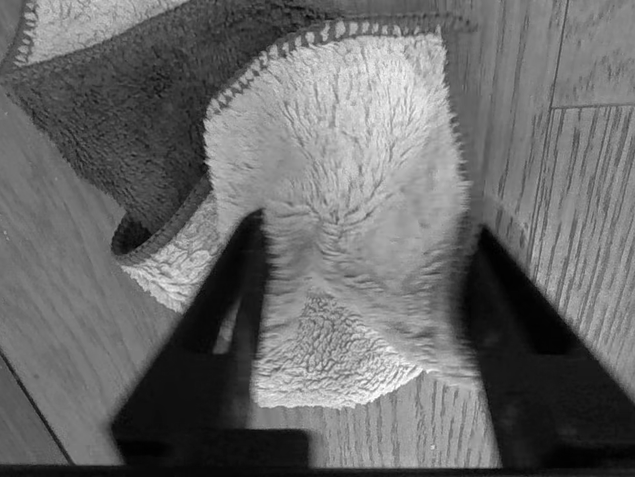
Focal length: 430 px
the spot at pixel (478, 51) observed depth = 12 cm
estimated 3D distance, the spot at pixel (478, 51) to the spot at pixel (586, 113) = 4 cm
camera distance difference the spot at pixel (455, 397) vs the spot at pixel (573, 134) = 6 cm
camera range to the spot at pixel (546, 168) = 13 cm
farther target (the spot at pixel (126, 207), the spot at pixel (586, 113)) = the spot at pixel (126, 207)
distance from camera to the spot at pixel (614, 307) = 15 cm
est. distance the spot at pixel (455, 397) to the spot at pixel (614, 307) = 7 cm
